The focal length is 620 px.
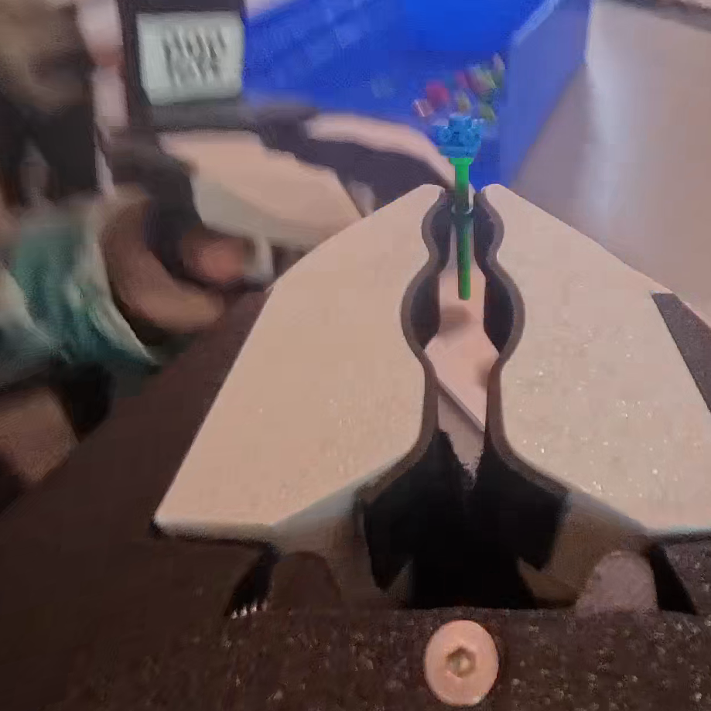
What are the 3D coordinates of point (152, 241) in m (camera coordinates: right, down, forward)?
(-0.071, -0.044, 0.238)

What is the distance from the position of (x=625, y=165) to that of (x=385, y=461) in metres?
0.373

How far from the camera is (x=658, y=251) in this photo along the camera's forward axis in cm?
31.0

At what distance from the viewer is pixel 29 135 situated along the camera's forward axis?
1.074m

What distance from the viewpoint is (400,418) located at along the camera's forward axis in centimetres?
7.9

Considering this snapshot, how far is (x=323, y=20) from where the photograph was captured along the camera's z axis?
484mm

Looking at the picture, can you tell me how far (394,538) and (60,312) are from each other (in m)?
0.262

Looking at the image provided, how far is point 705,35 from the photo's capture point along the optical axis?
0.511 metres

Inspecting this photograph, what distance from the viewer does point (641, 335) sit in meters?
0.084

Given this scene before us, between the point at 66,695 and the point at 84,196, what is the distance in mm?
1192

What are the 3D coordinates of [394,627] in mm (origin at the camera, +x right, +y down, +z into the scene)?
(4, 22, 58)

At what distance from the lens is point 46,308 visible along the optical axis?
1.004ft

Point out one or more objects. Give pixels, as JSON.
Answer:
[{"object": "blue bin", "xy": [541, 52]}]

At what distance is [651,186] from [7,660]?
0.383 metres

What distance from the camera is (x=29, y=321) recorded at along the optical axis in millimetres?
313
